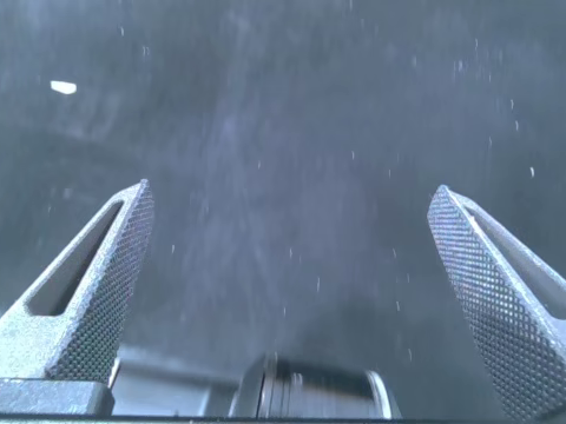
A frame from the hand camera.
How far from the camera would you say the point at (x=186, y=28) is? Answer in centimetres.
32.5 cm
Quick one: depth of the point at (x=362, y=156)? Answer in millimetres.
299 mm
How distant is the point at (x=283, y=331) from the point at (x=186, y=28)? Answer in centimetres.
26.3 cm
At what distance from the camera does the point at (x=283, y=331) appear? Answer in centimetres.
27.9 cm
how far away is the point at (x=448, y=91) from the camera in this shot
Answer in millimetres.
307 mm
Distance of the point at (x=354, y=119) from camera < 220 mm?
no
